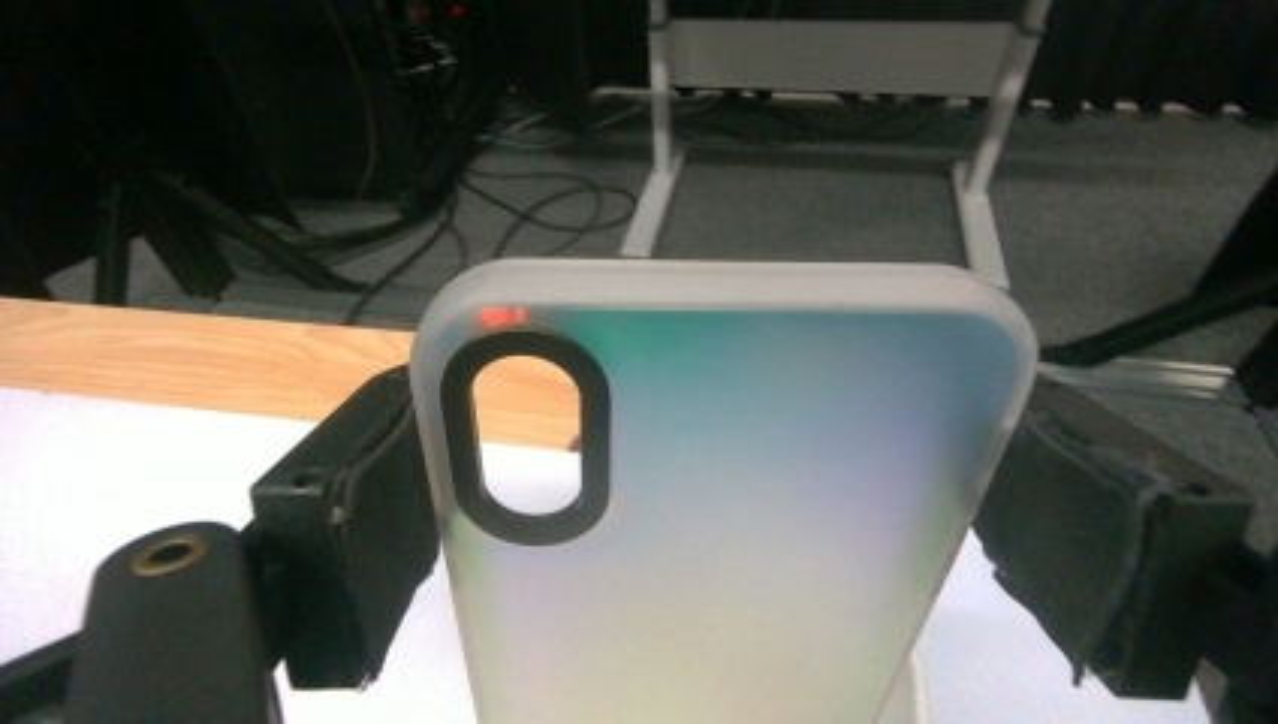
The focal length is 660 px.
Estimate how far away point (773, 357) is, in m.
0.068
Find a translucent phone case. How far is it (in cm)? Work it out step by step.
Location: (724, 499)
Opposite edges: (432, 491), (984, 491)
Span in pixels = 984 − 432 = 552 px
Actual span ≈ 6.6 cm
Distance from the camera = focal length × actual span ÷ span in pixels = 660 × 6.6 ÷ 552 = 7.9 cm
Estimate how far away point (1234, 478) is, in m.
1.065
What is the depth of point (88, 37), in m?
1.140
